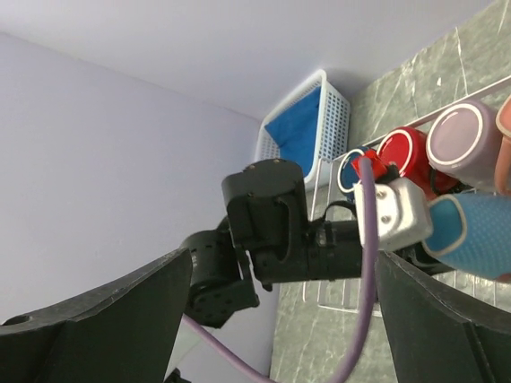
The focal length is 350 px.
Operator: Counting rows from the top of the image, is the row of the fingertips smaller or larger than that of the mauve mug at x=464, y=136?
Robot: larger
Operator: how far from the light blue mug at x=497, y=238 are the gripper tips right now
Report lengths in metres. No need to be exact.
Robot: 0.22
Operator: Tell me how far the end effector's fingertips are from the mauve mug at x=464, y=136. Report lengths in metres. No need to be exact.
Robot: 0.31
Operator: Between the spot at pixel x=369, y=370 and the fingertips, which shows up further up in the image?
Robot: the fingertips
